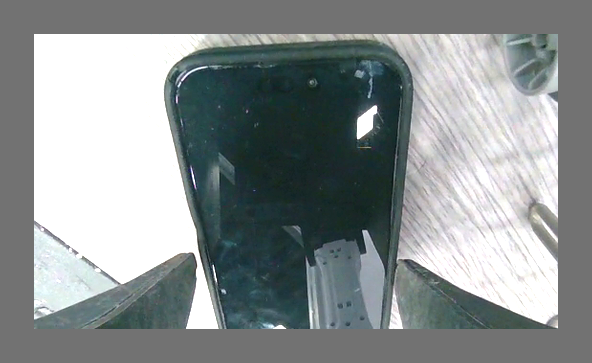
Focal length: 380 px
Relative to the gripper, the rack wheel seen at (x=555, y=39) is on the right.
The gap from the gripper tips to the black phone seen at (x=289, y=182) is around 4 cm.
